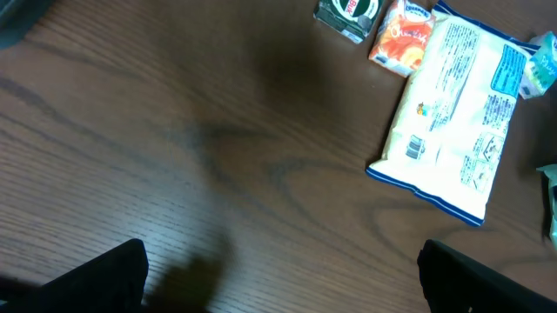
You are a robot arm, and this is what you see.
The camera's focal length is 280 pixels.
Which is nearer in depth, point (356, 114) or point (96, 57)? Point (96, 57) is closer to the camera.
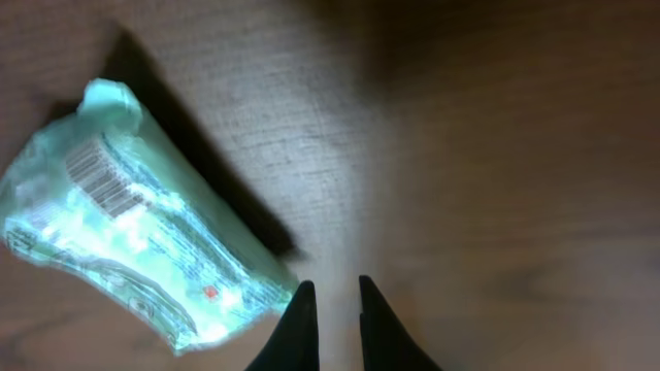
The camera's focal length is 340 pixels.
Which is nearer in depth, point (624, 302) or point (585, 62)? Point (585, 62) is closer to the camera.
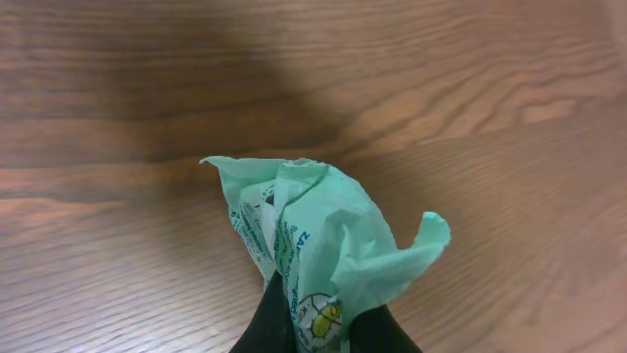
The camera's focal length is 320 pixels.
Which is nearer in depth, point (131, 204) or point (575, 300)? Point (131, 204) is closer to the camera.
